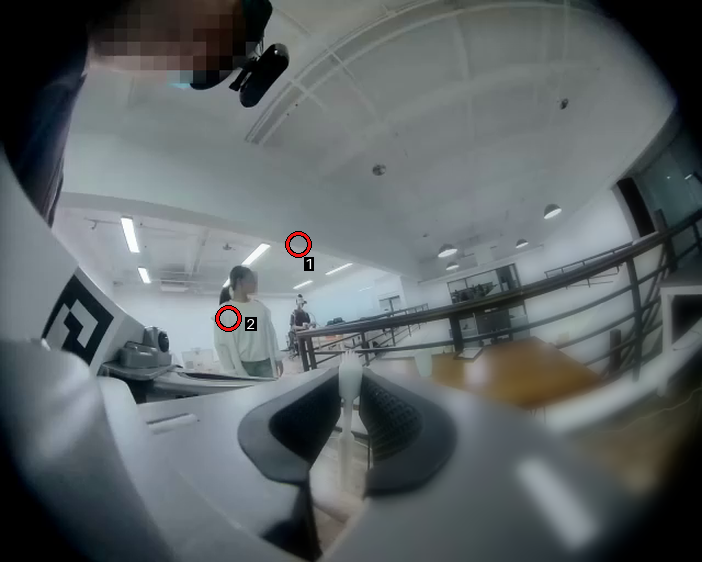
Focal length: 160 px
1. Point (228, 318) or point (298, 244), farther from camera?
point (298, 244)
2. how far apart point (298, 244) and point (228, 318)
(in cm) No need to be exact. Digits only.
136
